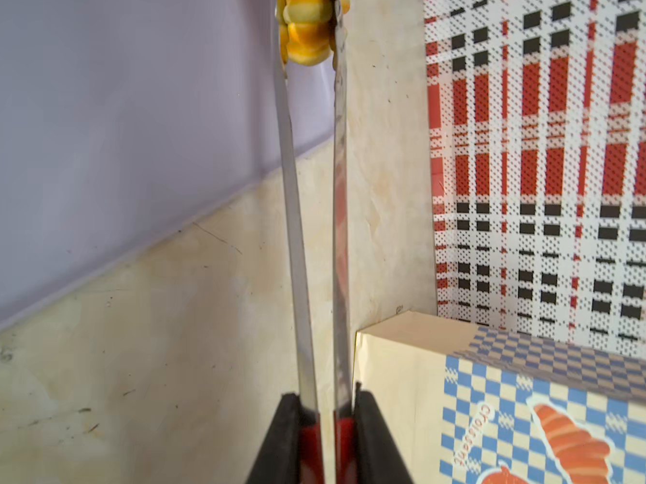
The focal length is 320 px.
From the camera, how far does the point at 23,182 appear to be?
14.0 cm

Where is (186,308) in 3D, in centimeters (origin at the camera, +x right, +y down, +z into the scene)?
(-8.5, 3.9, 20.7)

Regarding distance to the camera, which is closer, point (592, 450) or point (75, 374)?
point (75, 374)

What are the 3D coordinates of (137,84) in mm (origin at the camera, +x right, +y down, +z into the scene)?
(-98, -79, 172)

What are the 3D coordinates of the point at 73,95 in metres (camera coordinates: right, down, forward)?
(-0.116, -0.064, 0.151)

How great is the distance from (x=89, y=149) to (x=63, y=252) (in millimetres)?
47

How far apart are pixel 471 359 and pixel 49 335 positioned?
0.312m

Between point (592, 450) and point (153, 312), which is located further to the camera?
point (592, 450)

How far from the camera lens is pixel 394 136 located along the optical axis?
1.372 feet

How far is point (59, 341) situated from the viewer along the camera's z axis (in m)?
0.156

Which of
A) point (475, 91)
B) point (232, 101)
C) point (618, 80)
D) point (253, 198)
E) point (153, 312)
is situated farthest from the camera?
point (475, 91)

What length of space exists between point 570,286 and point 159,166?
594 mm

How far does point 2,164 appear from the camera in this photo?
0.134 metres

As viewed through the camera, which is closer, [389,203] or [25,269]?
[25,269]

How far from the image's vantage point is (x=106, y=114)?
0.162 m

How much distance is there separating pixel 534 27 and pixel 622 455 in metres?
0.483

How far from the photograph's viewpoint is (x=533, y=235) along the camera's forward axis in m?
0.523

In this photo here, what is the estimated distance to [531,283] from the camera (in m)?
0.545

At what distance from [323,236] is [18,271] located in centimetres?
21.7

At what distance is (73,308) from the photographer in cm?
15.9

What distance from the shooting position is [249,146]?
23.2cm

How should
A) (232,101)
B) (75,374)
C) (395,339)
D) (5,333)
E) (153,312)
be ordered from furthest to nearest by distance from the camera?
(395,339), (232,101), (153,312), (75,374), (5,333)

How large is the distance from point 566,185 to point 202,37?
0.519 metres
